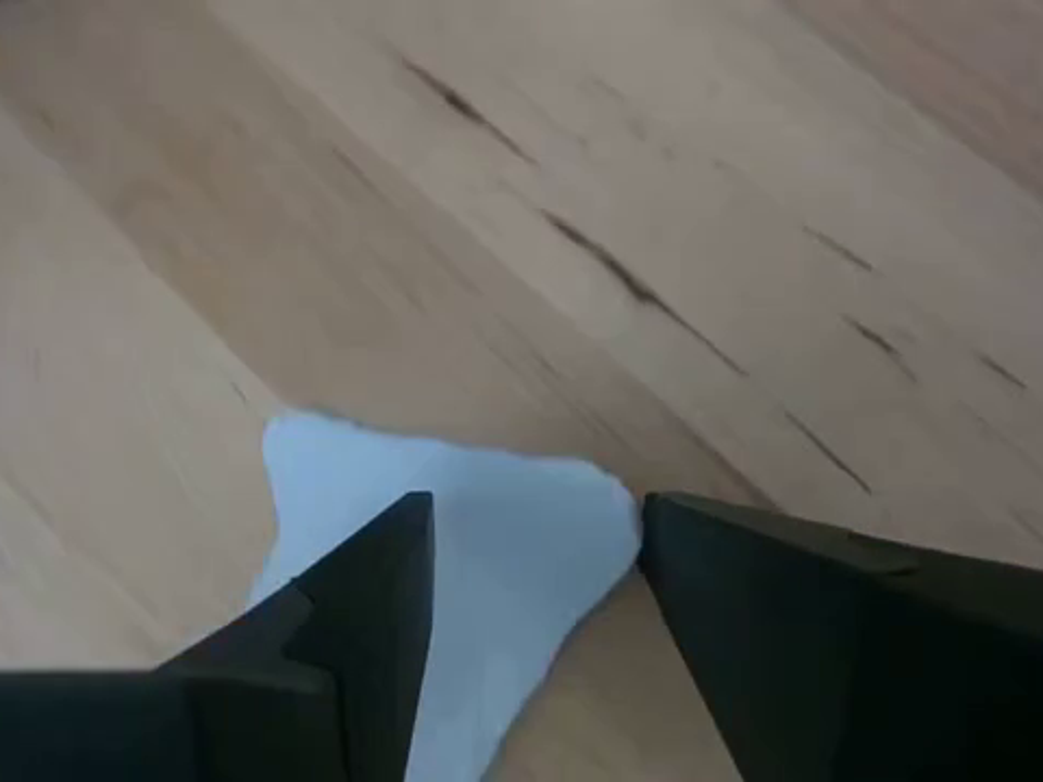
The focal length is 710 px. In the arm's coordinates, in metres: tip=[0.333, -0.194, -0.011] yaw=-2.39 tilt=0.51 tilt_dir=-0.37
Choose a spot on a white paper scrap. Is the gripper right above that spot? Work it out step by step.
White paper scrap: at (505, 544)
Spot straight below the gripper: (542, 514)
Gap right in the image ≈ -0.005 m
Gap up in the image ≈ -0.004 m
Image right, in the arm's axes = (cos(yaw), sin(yaw)) = (cos(-2.39), sin(-2.39)) = (-0.731, -0.683)
Image up, in the arm's axes = (-sin(yaw), cos(yaw)) = (0.683, -0.731)
Move = gap right · image right + gap up · image up = -0.005 · (-0.731, -0.683) + (-0.004) · (0.683, -0.731) = (0.001, 0.006) m
Target = tip + move = (0.333, -0.194) + (0.001, 0.006) = (0.334, -0.188) m
Distance to move = √(0.001² + 0.006²) = 0.006 m
Lined up (within 0.02 m)? 0.006 < 0.02, so yes
